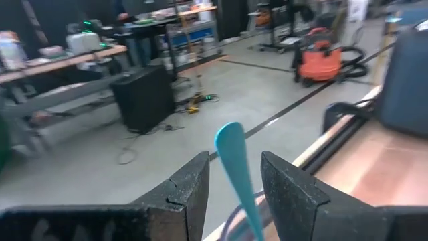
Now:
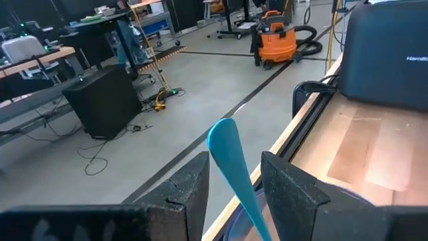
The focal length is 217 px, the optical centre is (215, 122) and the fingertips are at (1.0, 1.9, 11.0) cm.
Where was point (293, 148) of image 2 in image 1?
[315, 166]
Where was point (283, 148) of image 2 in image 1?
[305, 165]
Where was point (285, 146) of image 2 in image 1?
[307, 163]
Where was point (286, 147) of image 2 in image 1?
[308, 164]
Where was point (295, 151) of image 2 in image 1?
[316, 169]
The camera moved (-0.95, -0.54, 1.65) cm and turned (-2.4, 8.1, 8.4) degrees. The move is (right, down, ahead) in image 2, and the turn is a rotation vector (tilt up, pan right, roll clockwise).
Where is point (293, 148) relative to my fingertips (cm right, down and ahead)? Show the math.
Same point in image 1: (315, 166)
Lens distortion: small
Corrected for the turn = (315, 166) rotated by (2.4, -8.1, -8.4) degrees = (284, 143)
Shift in x = 284 - 293 = -9 px, too small to triangulate
Depth ~ 34.2 cm
Right of the camera = (x - centre x) * depth / focal length = (293 - 215) * 34.2 / 217 = 12.3 cm
Down from the camera = (y - centre y) * depth / focal length = (148 - 122) * 34.2 / 217 = 4.1 cm
Offset = (right, down, depth) - fingertips = (12.3, 4.1, 34.2) - (1.0, 1.9, 11.0) = (11.3, 2.2, 23.2) cm
Would the fingertips close on that exact spot? no
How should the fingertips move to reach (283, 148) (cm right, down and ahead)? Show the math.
Same point in image 1: (305, 165)
Lens distortion: small
Corrected for the turn = (305, 165) rotated by (2.4, -8.1, -8.4) degrees = (275, 143)
Shift in x = 275 - 283 = -8 px, too small to triangulate
Depth ~ 34.4 cm
Right of the camera = (x - centre x) * depth / focal length = (283 - 215) * 34.4 / 217 = 10.8 cm
Down from the camera = (y - centre y) * depth / focal length = (148 - 122) * 34.4 / 217 = 4.1 cm
Offset = (right, down, depth) - fingertips = (10.8, 4.1, 34.4) - (1.0, 1.9, 11.0) = (9.8, 2.2, 23.4) cm
Would the fingertips close on that exact spot? no
